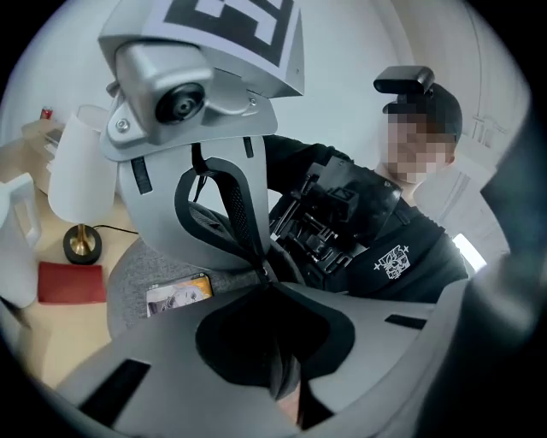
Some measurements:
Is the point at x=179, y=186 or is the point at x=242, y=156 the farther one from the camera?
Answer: point at x=242, y=156
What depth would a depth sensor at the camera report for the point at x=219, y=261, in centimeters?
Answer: 9.9
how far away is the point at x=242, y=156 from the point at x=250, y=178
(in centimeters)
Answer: 1.9
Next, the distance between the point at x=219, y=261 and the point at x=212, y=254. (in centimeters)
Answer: 0.9
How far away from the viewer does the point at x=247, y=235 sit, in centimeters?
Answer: 11.5
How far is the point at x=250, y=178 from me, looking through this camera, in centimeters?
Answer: 10.4
